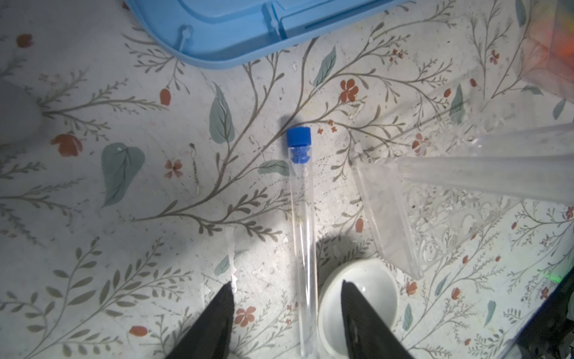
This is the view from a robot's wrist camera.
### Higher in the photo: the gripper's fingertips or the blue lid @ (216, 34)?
the blue lid @ (216, 34)

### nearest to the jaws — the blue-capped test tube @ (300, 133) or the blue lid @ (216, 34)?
the blue-capped test tube

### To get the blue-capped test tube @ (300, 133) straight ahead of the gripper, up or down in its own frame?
up

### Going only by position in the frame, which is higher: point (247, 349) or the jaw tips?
the jaw tips

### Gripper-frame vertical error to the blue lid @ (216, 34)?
up: 10.5 cm

